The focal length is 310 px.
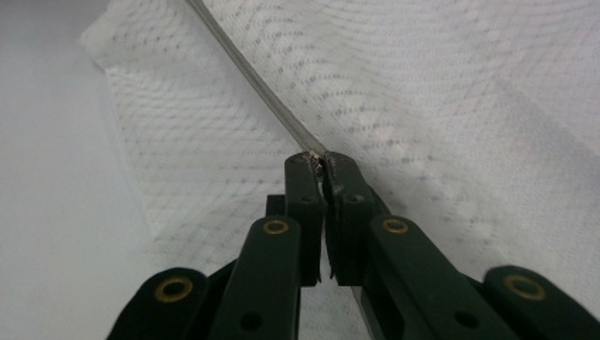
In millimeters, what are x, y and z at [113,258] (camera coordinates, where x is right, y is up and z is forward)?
(-81, -39, 133)

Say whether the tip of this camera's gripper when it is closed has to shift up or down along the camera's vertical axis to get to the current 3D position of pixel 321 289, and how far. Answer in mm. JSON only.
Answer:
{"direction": "down", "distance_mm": 31}

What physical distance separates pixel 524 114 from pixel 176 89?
15.3cm

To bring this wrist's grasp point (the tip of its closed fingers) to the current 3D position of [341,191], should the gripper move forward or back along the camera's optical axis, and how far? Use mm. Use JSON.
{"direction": "back", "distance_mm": 34}

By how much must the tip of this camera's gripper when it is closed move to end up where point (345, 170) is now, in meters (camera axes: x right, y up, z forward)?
(0.005, 0.006, -0.024)

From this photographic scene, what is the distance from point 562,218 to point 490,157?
0.096ft

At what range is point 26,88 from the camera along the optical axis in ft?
0.593

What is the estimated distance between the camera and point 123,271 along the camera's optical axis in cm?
13.1

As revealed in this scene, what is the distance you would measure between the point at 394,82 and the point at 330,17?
4.7cm

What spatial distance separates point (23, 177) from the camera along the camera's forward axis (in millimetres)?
159

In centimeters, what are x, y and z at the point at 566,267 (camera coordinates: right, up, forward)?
(8.5, -3.1, 9.8)

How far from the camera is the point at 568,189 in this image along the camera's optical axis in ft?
0.343

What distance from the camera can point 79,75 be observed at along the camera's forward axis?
17.5cm

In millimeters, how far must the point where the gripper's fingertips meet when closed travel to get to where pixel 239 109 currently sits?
52

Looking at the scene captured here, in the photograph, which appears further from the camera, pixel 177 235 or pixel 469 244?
pixel 177 235

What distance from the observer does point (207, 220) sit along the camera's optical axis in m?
0.120

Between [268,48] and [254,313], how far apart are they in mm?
90

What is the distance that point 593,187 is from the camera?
103 millimetres

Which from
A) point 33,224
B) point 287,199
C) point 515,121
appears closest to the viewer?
point 287,199

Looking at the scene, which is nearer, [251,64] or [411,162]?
[411,162]

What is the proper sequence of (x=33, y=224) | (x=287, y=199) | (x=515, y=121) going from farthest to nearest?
(x=33, y=224) → (x=515, y=121) → (x=287, y=199)

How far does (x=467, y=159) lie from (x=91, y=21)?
0.729 ft

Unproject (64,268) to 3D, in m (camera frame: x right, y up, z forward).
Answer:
(-0.106, -0.044, 0.137)

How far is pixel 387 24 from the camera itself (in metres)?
0.141

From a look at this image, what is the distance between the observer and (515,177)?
4.31 inches

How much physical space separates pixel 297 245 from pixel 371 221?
2.0 cm

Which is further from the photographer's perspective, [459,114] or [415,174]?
[459,114]
